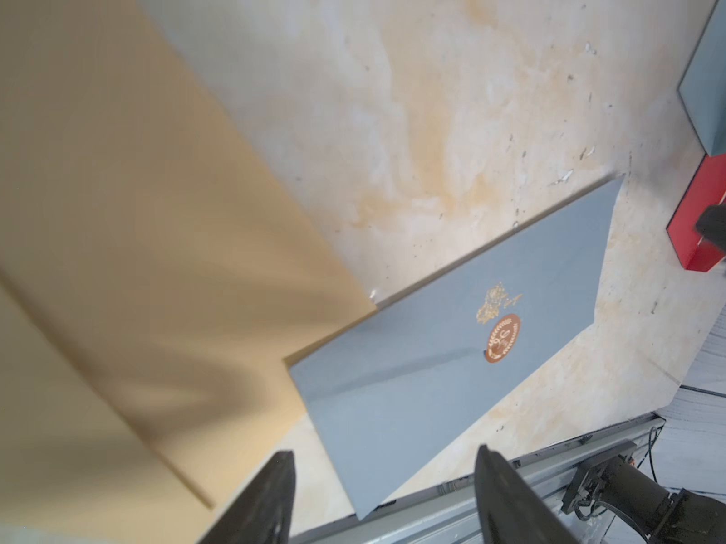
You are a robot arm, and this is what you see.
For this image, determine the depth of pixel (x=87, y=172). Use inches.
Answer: Approximately 2.8 in.
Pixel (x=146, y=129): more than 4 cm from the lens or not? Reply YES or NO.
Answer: YES.
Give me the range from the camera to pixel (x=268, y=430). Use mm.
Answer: Approximately 113 mm.
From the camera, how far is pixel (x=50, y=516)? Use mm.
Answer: Approximately 86 mm.
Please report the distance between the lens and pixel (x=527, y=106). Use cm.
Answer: Approximately 13.0 cm.
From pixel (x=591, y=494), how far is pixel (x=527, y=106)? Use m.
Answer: Approximately 0.429 m.
